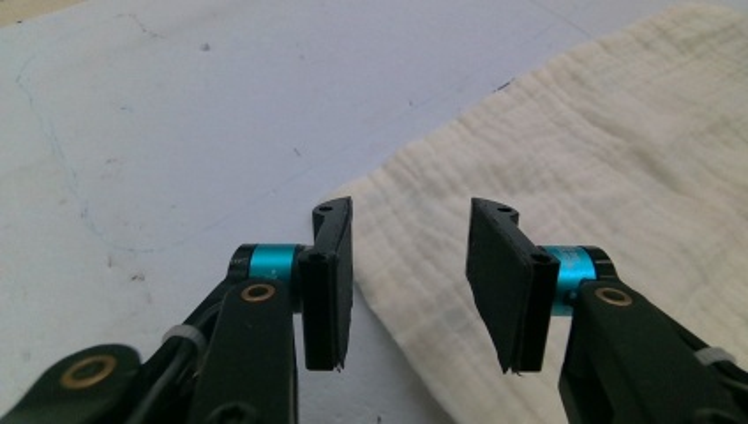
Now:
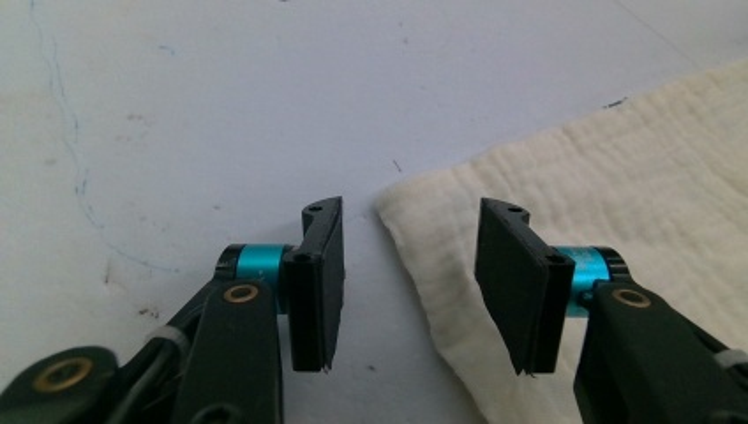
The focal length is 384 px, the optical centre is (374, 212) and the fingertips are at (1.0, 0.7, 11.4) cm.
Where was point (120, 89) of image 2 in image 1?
[99, 144]
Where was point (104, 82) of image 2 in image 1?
[87, 141]
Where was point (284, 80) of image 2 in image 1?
[215, 112]
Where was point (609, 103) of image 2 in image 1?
[498, 86]
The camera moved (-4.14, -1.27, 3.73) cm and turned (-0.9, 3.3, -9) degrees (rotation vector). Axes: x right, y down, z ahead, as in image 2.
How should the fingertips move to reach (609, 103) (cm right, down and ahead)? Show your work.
Match in image 1: (498, 86)
Lens distortion: small
Without the rotation = (498, 86) rotated by (0.9, -3.3, 9) degrees = (493, 101)
Shift in x = 493 - 609 = -116 px
Pixels from centre = 493 - 374 = 119 px
Depth = (focal length · move right - pixels from centre · move ahead) / shift = (384 · (-4.14) - 119 · 3.73) / (-116) = (-1589.76 - 443.87) / (-116) = -2033.63 / (-116) = 17.5 cm
Right of the camera = (x - centre x) · depth / focal length = (609 - 374) · 17.5 / 384 = 10.7 cm
Down from the camera = (y - centre y) · depth / focal length = (103 - 212) · 17.5 / 384 = -5.0 cm
Offset = (right, down, depth) - fingertips = (10.7, -5.0, 17.5) - (1.0, 0.7, 11.4) = (9.7, -5.7, 6.1) cm
Between the fingers? no
